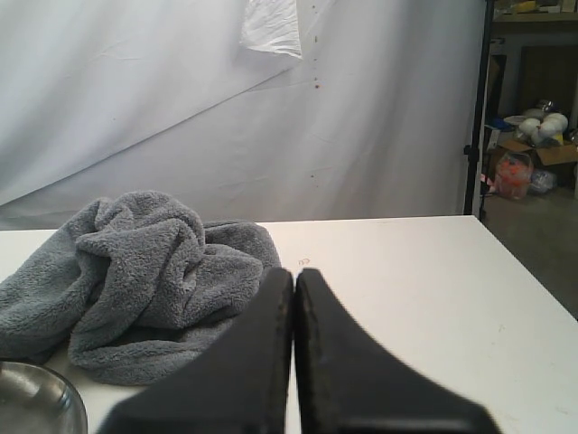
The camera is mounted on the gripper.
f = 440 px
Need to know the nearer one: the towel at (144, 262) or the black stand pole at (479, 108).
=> the towel
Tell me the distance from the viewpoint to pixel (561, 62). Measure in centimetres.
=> 346.0cm from the camera.
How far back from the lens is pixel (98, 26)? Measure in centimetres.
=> It's roughly 109.2cm from the lens.
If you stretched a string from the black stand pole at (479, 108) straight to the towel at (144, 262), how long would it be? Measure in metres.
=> Somewhere around 1.077m.
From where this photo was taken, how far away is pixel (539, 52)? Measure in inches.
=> About 135.1in from the camera.
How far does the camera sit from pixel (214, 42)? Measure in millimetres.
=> That's 1128mm.
